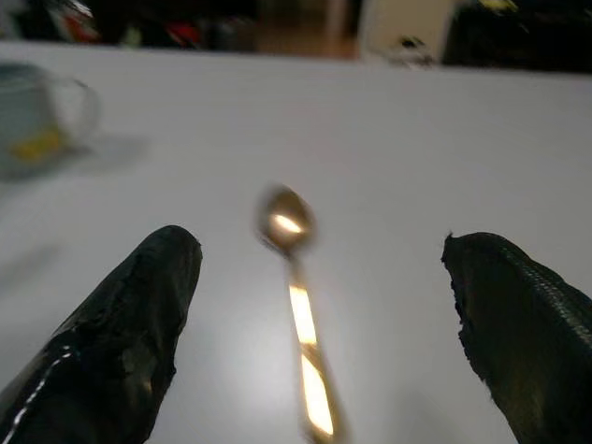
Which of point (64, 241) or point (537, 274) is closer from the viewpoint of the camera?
point (537, 274)

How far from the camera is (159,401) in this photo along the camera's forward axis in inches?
2.95

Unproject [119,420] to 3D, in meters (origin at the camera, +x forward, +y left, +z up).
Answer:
(0.063, 0.029, -0.033)

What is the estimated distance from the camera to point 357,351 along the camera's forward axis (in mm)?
206

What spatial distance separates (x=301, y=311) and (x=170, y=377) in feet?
0.487

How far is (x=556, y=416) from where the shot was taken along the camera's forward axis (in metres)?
0.064

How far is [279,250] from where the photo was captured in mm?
267

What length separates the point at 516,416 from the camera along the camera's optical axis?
0.075 m

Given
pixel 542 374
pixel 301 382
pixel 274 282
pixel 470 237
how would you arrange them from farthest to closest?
pixel 274 282
pixel 301 382
pixel 470 237
pixel 542 374

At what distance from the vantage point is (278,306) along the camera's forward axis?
0.751 feet

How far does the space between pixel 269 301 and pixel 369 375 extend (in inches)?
2.81

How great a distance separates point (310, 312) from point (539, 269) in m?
0.163

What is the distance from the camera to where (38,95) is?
0.297 m

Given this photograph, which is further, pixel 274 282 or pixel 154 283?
pixel 274 282

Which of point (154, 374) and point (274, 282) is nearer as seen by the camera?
point (154, 374)

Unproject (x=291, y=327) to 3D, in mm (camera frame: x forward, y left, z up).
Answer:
(217, 3, -60)

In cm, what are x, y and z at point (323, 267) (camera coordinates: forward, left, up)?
(25.7, -1.8, -3.0)

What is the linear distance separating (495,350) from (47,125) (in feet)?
1.166

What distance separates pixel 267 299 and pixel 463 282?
15.3cm

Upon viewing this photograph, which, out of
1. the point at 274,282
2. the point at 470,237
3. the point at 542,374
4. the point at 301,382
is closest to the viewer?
the point at 542,374

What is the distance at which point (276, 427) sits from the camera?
0.174 metres

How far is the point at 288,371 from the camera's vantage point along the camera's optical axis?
0.644 ft

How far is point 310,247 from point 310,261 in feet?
0.046
